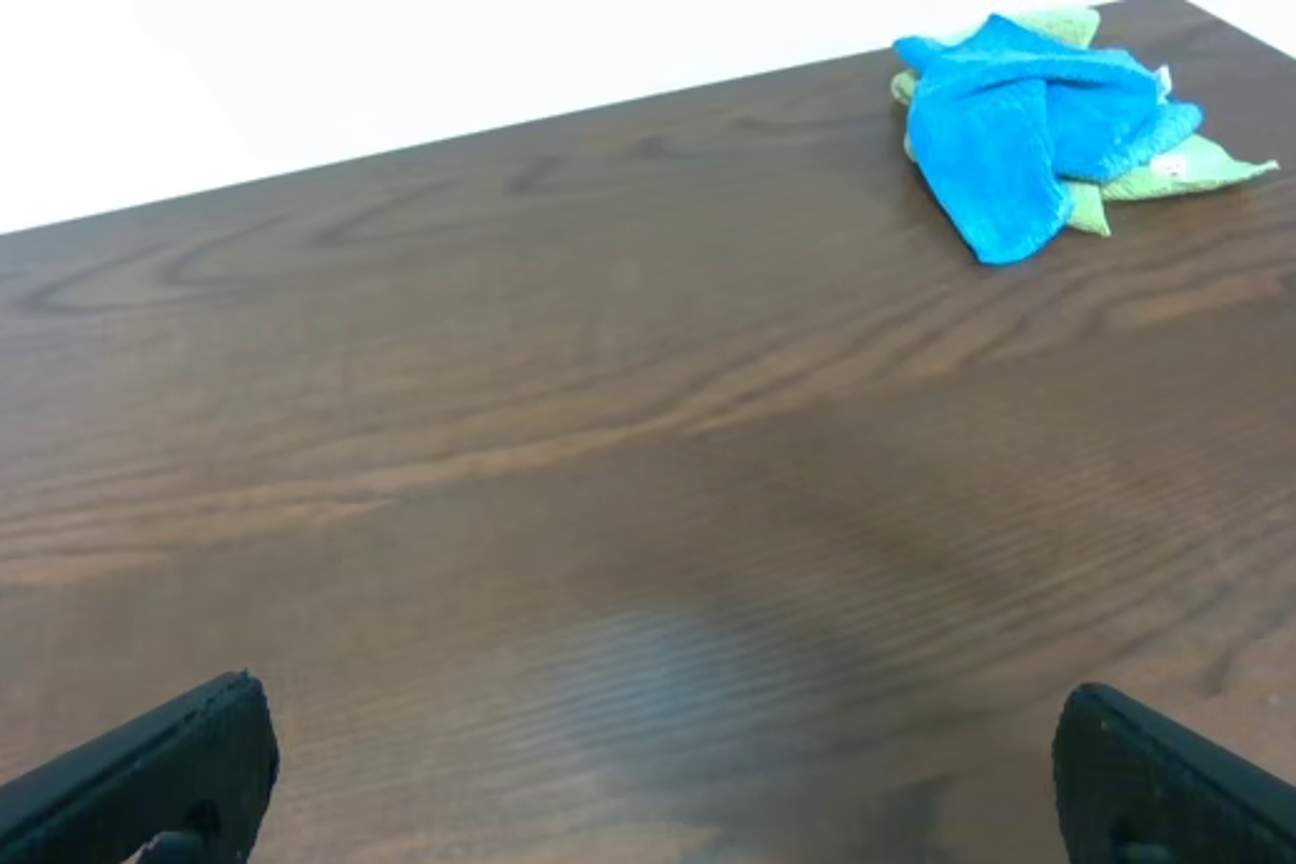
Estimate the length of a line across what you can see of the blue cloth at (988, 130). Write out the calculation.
Real size ≈ 12.9 cm
Edges: (925, 178), (1094, 50)
Size in the image = √((1094 - 925)² + (178 - 50)²) = 212 px
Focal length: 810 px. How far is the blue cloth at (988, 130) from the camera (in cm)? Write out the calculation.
Depth = focal length · real size / size in the image = 810 · 12.9 / 212 = 49.3 cm
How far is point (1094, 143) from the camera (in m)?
0.470
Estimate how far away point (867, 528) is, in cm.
34.7
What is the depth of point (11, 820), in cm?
6.6
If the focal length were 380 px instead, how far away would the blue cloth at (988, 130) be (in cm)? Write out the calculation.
Depth = focal length · real size / size in the image = 380 · 12.9 / 212 = 23.1 cm
